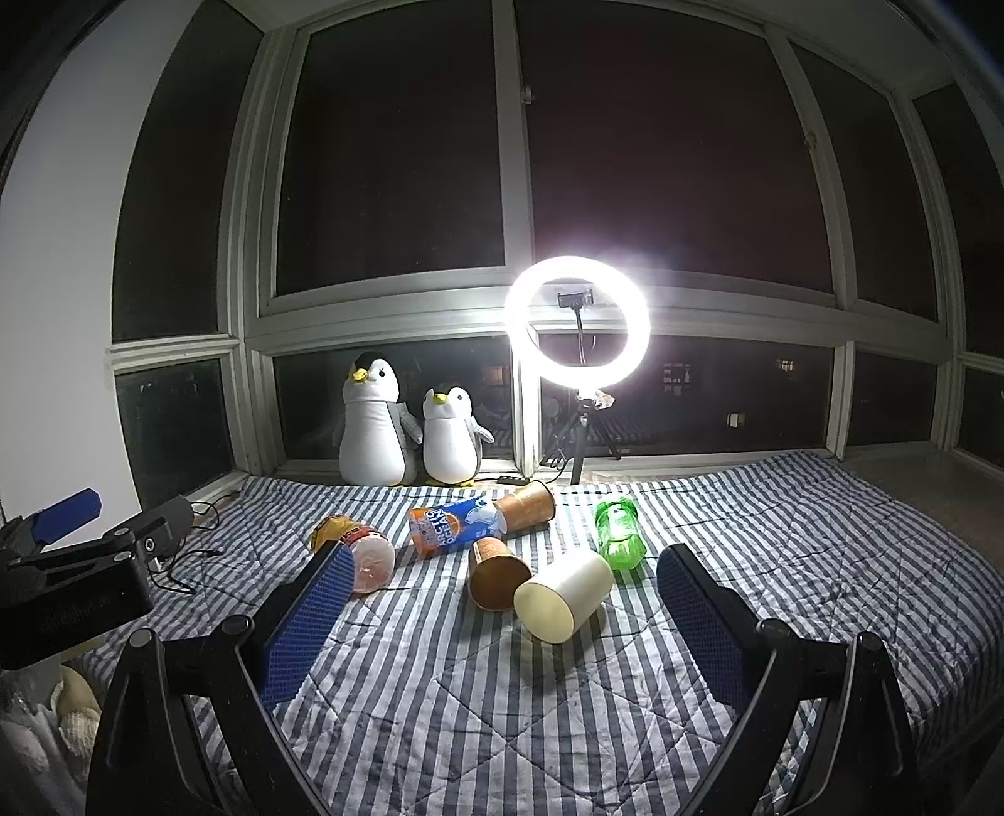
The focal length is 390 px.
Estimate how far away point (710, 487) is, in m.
0.695
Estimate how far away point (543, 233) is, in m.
0.783
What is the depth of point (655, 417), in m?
0.892
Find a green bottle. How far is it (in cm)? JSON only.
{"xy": [622, 545], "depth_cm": 47.7}
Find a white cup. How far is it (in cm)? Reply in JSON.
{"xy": [559, 599], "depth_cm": 34.7}
